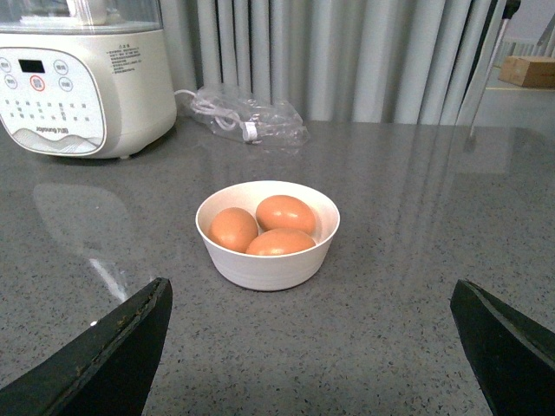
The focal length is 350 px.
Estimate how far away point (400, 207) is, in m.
0.392
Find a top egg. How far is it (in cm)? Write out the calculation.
Pixel: (280, 211)
Opposite edges: (256, 210), (314, 216)
Size in pixels = √((314 − 256)² + (216 − 210)²) = 58 px
Actual size ≈ 5.3 cm
Depth = focal length × actual size / size in pixels = 350 × 5.3 / 58 = 32.0 cm
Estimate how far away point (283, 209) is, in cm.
30.5
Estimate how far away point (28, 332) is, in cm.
23.8
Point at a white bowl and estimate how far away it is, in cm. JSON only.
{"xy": [251, 272], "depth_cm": 25.1}
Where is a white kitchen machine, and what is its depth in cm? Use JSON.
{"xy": [88, 91], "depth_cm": 41.3}
